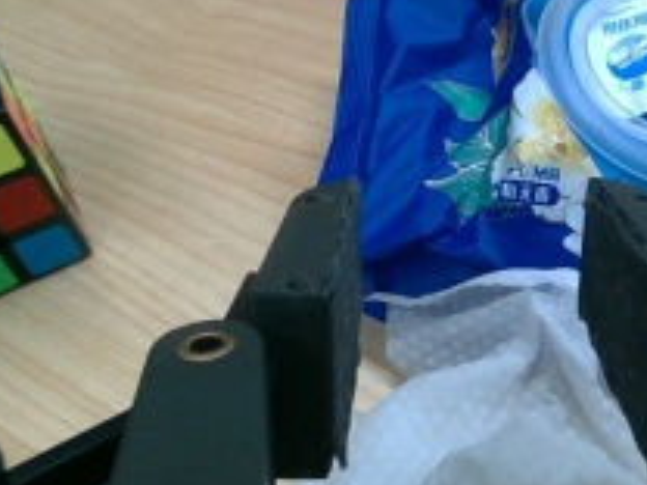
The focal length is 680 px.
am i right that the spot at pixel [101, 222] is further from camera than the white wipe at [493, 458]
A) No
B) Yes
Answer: B) Yes
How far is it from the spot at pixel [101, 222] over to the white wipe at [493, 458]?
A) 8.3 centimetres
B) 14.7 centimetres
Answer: B) 14.7 centimetres
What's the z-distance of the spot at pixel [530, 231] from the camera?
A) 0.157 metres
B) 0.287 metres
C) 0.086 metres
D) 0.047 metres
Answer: A) 0.157 metres
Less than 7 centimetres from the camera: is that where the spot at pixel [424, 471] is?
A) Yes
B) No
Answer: B) No
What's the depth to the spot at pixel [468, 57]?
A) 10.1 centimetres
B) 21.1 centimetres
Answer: B) 21.1 centimetres
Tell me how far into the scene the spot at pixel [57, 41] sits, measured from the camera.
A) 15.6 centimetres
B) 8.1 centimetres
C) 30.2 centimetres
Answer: C) 30.2 centimetres
